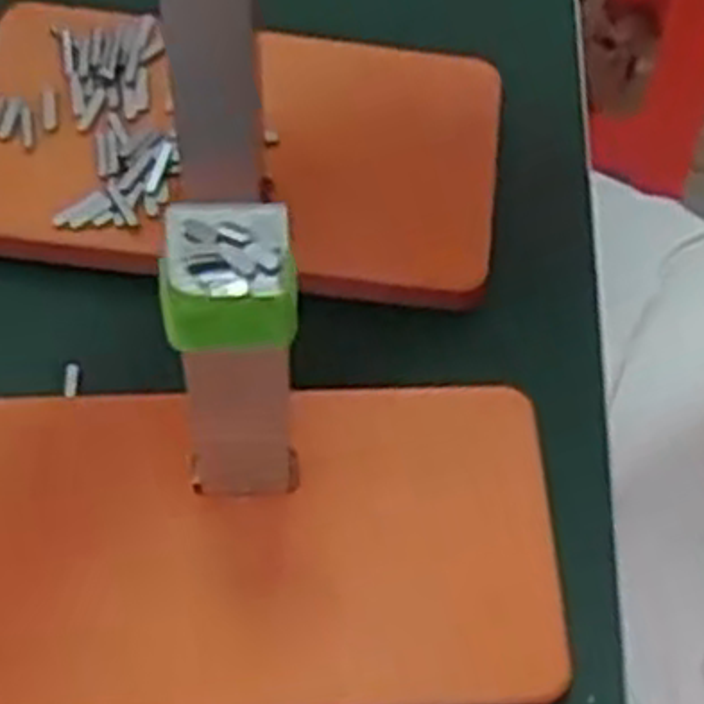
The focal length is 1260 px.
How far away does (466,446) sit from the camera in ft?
1.23

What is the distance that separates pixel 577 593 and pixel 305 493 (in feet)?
0.27

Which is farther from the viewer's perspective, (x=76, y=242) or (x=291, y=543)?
(x=76, y=242)

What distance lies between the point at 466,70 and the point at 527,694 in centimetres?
21.9

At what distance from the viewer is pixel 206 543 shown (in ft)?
1.17

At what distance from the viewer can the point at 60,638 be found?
33.7cm

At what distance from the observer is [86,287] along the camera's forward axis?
425 millimetres

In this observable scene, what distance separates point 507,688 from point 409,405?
0.09m

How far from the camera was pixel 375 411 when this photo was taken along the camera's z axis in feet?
1.24

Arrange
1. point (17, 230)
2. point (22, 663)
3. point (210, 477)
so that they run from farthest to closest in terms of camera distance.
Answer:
point (17, 230)
point (210, 477)
point (22, 663)

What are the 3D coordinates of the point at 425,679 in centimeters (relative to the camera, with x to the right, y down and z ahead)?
(2.0, 8.9, 33.4)

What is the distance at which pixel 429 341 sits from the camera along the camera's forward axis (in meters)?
0.40

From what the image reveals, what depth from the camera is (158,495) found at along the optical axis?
362mm

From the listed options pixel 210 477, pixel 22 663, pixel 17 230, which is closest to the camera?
pixel 22 663

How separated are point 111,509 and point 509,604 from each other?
11.6cm

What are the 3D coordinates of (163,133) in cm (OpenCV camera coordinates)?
(-6.1, -7.1, 42.7)

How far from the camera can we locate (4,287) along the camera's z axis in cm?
42.0

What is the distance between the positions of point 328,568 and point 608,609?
0.266 ft

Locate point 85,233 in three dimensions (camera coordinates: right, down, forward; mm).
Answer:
(-84, -37, 409)

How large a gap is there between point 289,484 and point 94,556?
0.06 metres

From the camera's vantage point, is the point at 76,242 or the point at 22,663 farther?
the point at 76,242

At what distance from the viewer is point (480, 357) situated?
1.293ft

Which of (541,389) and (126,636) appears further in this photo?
(541,389)
